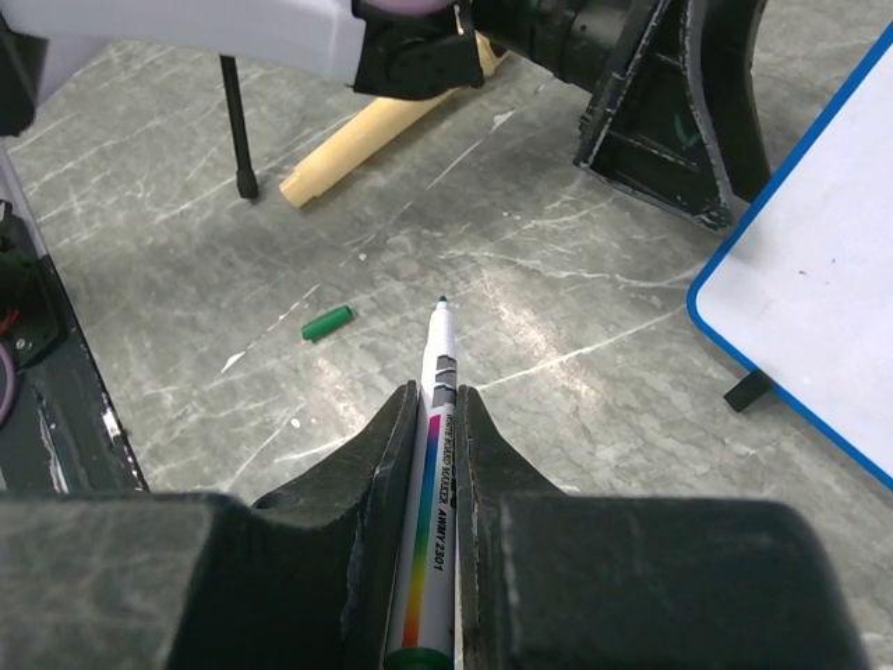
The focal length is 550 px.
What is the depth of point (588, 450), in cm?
34.9
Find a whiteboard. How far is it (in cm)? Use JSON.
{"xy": [791, 296], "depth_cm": 28.6}
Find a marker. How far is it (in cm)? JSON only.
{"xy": [420, 634], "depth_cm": 8.3}
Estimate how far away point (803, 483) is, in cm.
30.8
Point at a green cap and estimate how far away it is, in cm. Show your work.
Location: (332, 320)
Endpoints: (303, 336), (350, 310)
Apparent span = sqrt((350 - 303)^2 + (336 - 310)^2) = 54 px
True span: about 4.2 cm
Depth = focal length * true span / apparent span = 550 * 4.2 / 54 = 42.8 cm
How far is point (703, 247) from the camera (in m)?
0.37
